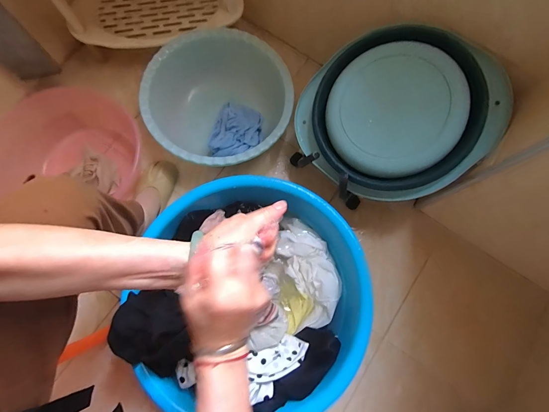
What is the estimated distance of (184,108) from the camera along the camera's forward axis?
2.769 feet

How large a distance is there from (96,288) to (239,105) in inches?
26.80

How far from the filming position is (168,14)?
2.746 ft

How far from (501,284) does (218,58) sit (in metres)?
0.912

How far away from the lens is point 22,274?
0.261m

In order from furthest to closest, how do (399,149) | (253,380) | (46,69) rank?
(46,69), (399,149), (253,380)

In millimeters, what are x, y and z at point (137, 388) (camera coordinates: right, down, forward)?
(-319, 426, 688)

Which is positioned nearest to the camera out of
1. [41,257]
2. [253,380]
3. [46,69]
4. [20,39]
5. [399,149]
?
[41,257]

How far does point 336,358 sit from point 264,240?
1.288 ft

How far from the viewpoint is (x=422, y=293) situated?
74.3cm

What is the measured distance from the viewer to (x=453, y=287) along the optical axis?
72.8 cm

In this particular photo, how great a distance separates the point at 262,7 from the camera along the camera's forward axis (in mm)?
884

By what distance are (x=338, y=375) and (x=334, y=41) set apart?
834 mm

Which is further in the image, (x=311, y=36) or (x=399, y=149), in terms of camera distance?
(x=311, y=36)

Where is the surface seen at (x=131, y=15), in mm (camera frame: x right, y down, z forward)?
(-406, -540, 835)

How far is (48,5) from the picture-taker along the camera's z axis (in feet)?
2.375

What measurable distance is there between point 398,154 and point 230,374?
1.676 feet

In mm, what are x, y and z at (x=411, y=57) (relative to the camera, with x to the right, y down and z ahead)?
(275, -297, 590)

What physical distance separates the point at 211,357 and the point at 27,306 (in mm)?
260

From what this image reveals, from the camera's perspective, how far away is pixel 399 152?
604 mm

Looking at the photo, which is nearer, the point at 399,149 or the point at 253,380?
the point at 253,380

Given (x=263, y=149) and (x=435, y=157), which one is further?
(x=263, y=149)

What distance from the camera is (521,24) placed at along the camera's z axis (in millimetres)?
571
